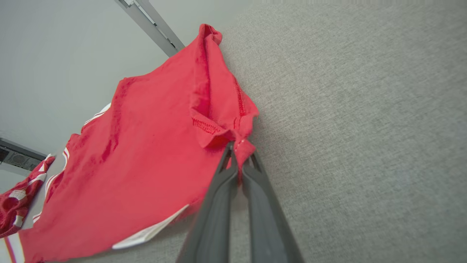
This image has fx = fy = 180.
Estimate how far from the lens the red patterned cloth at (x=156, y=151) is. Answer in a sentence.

From where the picture was taken, the red patterned cloth at (x=156, y=151) is about 8.5 inches away.

